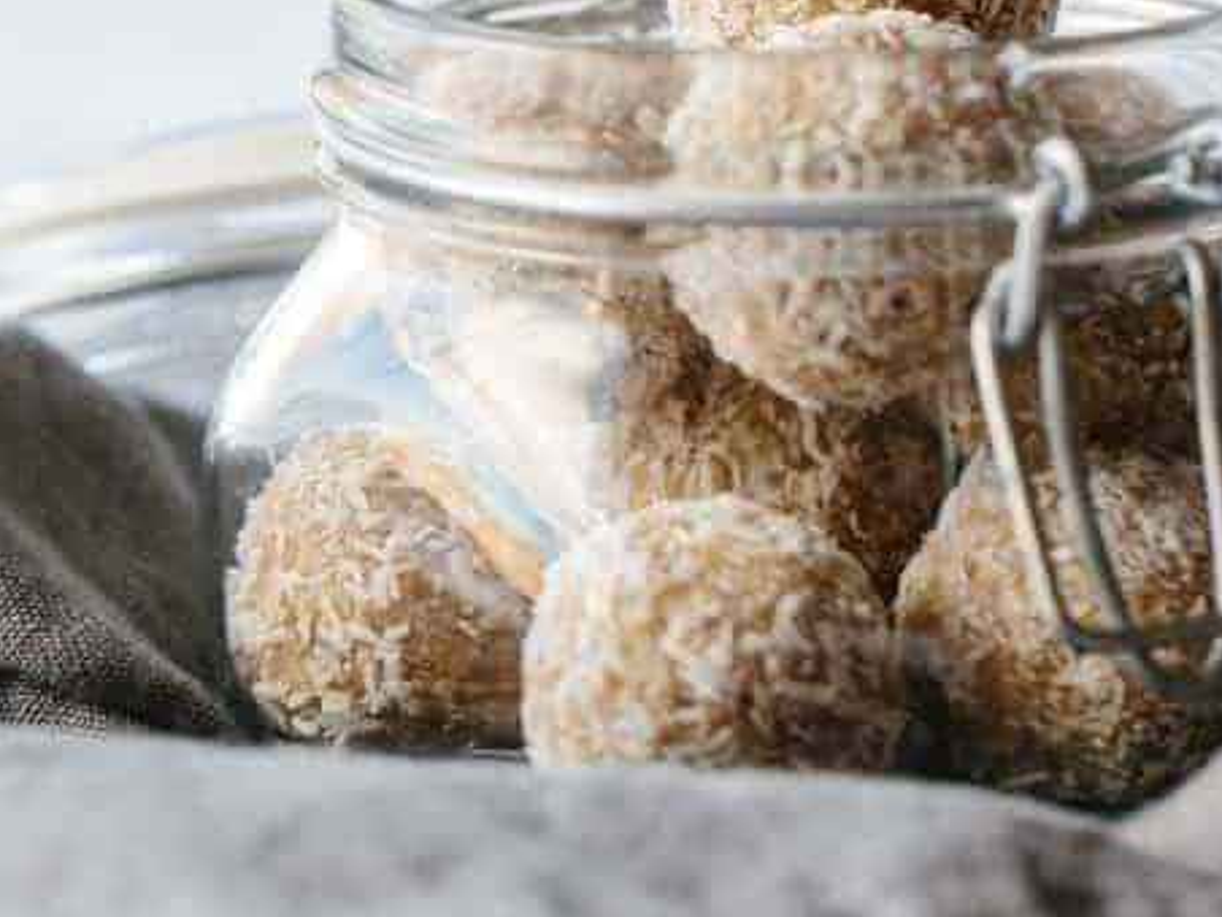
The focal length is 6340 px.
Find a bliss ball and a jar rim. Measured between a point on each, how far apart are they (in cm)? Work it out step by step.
Bliss ball: at (844, 147), depth ≈ 53.9 cm
Jar rim: at (615, 39), depth ≈ 59.3 cm
Offset in the image plane ≈ 2.3 cm
Depth offset = 59.3 − 53.9 = 5.4 cm
Straight-line distance = √(offset in the image plane² + depth offset²) = √(2.3² + 5.4²) = 5.9 cm
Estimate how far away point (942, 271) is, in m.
0.54
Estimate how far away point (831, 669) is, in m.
0.54
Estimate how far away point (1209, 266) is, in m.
0.54
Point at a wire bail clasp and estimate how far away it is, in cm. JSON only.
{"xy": [1215, 369], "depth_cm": 53.9}
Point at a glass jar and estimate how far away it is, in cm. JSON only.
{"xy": [825, 342], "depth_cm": 54.3}
